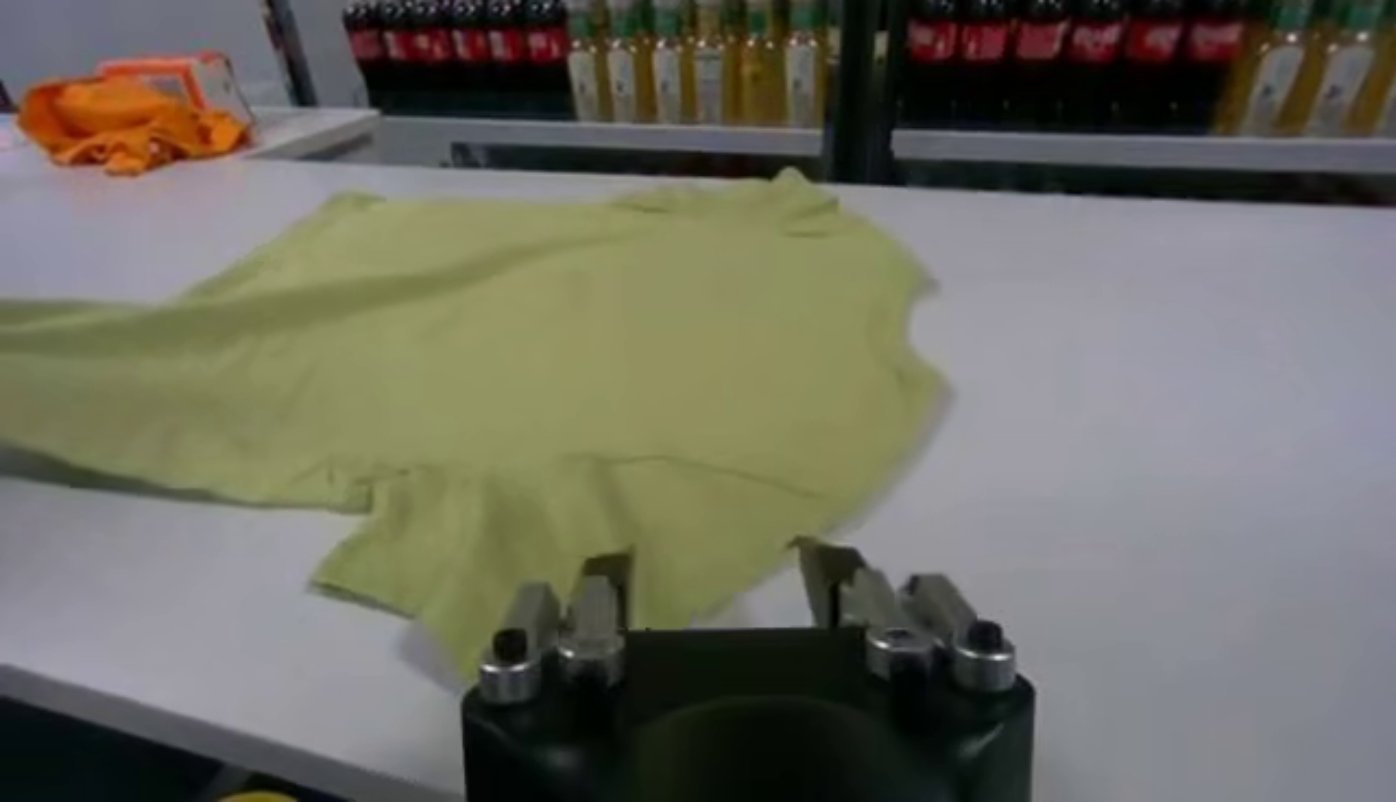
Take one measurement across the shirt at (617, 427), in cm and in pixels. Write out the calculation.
Real size: about 45.0 cm
Endpoints: (42, 453), (940, 413)
Size in the image = sqrt((940 - 42)^2 + (453 - 413)^2) = 899 px
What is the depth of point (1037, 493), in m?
0.314
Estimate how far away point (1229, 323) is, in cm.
43.3
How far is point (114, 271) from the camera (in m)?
0.578
